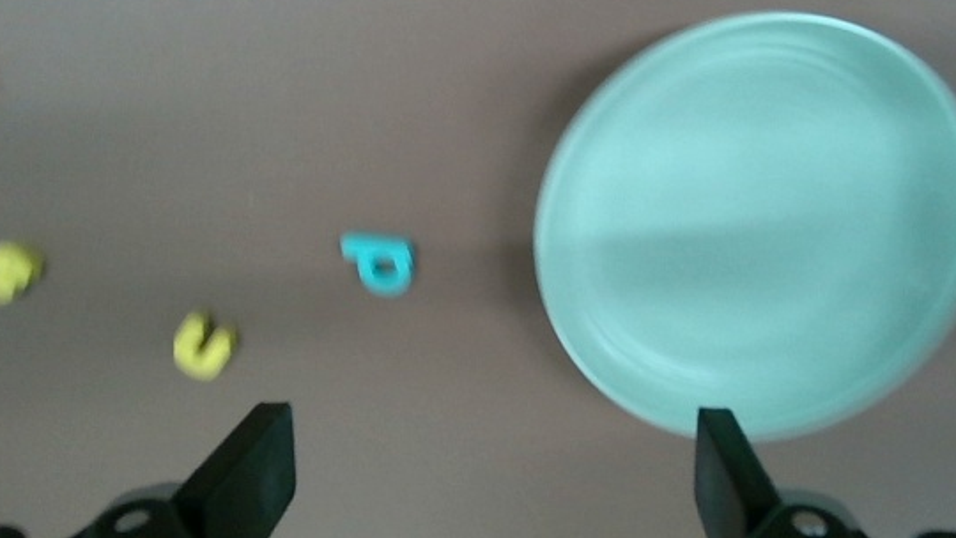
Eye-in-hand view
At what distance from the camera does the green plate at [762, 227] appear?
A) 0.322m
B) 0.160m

A

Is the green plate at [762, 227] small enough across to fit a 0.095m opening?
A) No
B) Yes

A

